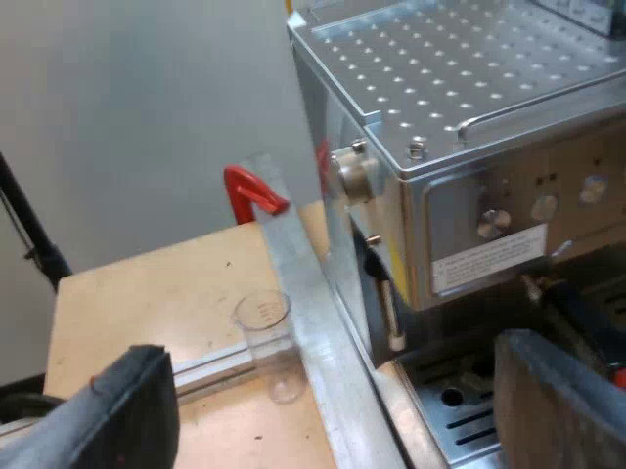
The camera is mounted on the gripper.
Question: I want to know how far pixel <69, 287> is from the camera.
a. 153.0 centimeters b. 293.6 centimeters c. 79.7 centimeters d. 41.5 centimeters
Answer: c

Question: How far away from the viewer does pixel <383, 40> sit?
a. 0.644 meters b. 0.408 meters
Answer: b

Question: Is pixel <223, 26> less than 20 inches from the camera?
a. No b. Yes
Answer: a

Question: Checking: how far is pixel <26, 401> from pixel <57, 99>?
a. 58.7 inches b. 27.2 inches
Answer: b

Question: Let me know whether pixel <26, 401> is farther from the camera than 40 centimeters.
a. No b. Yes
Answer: b

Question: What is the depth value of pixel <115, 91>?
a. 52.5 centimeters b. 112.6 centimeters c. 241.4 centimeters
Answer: b

